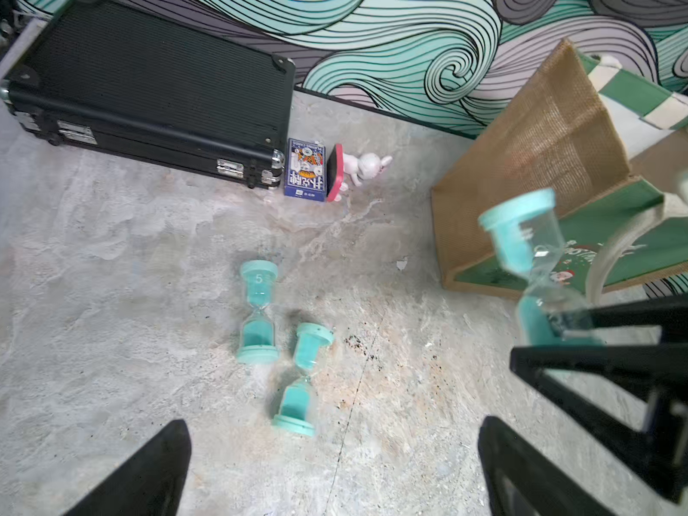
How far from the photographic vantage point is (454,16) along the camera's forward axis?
492 millimetres

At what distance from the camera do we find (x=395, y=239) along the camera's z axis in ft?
1.479

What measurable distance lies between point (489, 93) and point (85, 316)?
73.7cm

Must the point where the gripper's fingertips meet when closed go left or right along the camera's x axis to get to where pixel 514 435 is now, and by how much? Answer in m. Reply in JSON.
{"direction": "right", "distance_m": 0.052}

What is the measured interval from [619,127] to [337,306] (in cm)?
42.4

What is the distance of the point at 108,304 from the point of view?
0.291 meters

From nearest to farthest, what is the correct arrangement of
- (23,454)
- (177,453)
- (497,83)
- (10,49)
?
1. (177,453)
2. (23,454)
3. (10,49)
4. (497,83)

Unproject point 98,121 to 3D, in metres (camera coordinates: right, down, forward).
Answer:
(-0.273, -0.142, 0.313)

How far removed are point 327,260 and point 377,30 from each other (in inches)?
15.10

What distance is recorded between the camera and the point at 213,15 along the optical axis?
1.502 feet

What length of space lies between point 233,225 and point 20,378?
0.238 meters

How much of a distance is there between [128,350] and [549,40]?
774mm

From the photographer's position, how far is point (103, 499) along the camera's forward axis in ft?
0.199

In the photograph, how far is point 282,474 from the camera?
0.917 ft

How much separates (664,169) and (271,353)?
0.553 m

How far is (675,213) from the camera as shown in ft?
0.836

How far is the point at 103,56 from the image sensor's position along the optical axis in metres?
0.343

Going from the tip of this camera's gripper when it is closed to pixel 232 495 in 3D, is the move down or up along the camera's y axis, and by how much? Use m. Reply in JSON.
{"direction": "down", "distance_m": 0.154}

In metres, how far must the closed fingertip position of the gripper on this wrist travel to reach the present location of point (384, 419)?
0.272

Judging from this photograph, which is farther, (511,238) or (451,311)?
(451,311)

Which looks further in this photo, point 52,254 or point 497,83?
point 497,83

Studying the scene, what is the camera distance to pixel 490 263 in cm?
39.6

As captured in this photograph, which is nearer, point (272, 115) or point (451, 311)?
point (272, 115)

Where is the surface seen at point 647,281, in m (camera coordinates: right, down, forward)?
(0.410, 0.030, 0.406)

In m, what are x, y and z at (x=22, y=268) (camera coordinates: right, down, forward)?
(-0.326, 0.009, 0.279)

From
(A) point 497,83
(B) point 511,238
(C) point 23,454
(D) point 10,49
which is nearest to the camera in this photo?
(B) point 511,238

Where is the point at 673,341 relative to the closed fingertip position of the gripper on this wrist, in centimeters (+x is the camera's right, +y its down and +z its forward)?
(18.5, -0.9, 7.1)
